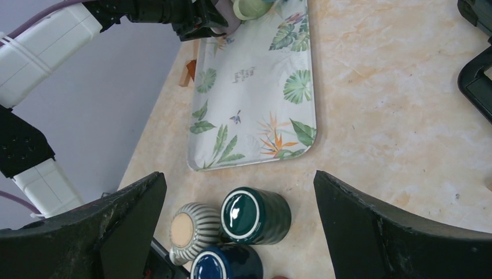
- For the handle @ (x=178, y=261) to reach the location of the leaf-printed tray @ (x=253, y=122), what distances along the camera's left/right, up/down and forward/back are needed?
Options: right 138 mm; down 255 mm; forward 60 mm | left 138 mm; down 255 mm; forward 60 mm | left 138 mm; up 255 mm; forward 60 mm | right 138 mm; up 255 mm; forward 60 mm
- right 138 mm; up 255 mm; forward 60 mm
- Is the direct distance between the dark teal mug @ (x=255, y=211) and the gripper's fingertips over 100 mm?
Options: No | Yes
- Yes
